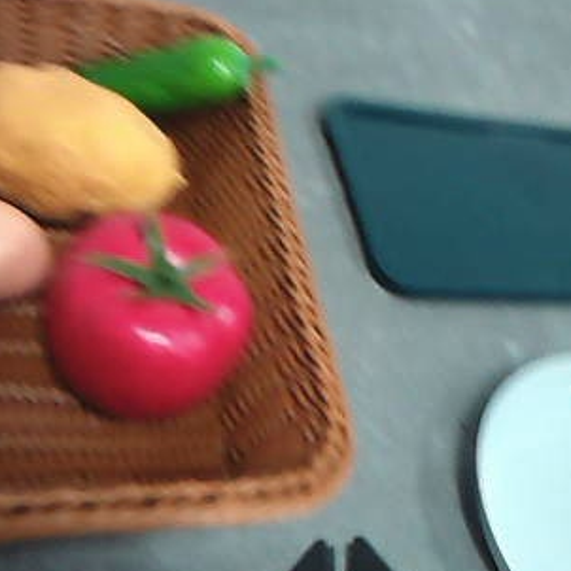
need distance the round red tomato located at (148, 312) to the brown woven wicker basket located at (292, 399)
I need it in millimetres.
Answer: 70 millimetres
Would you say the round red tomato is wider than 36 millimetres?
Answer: Yep
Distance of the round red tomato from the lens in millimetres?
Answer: 310 millimetres
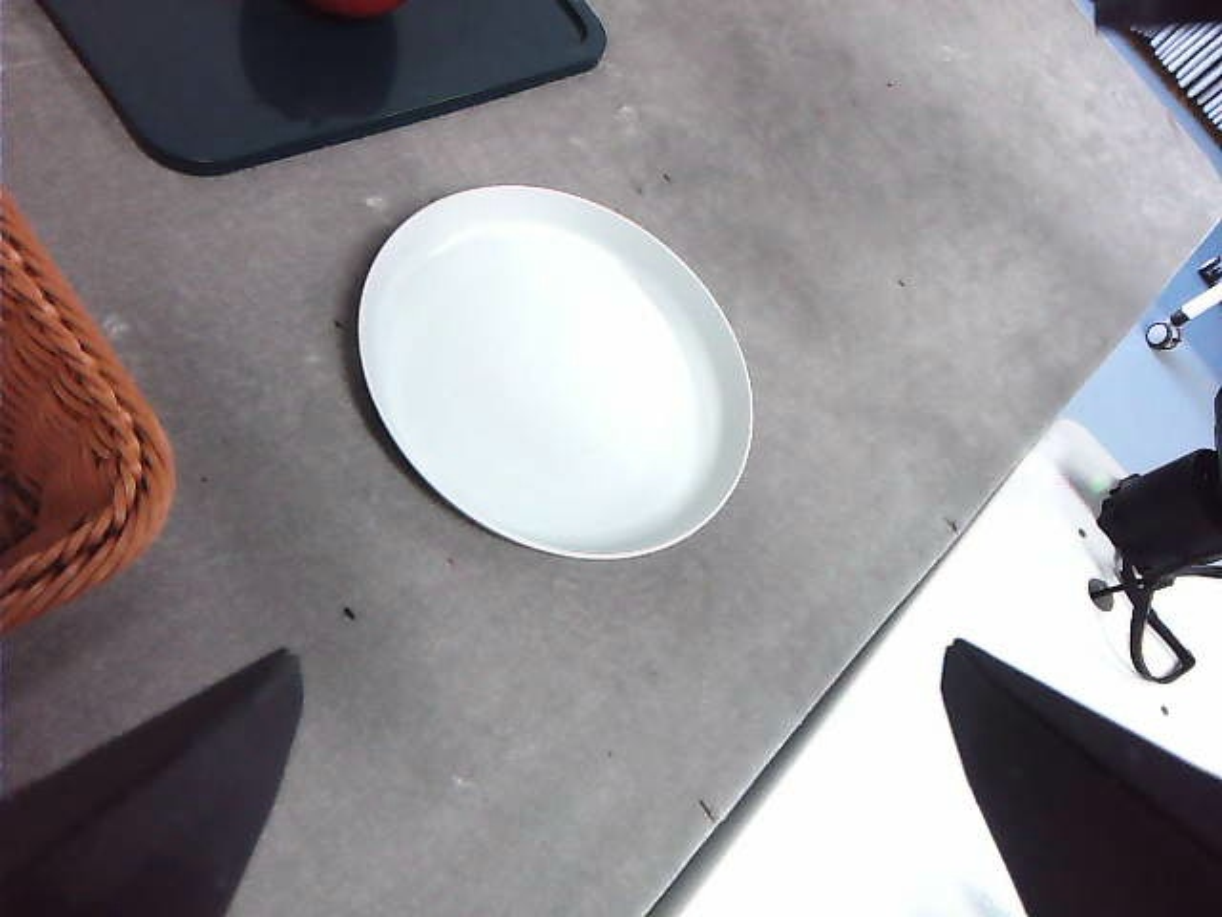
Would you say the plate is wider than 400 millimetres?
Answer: Nope
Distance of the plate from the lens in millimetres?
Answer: 399 millimetres
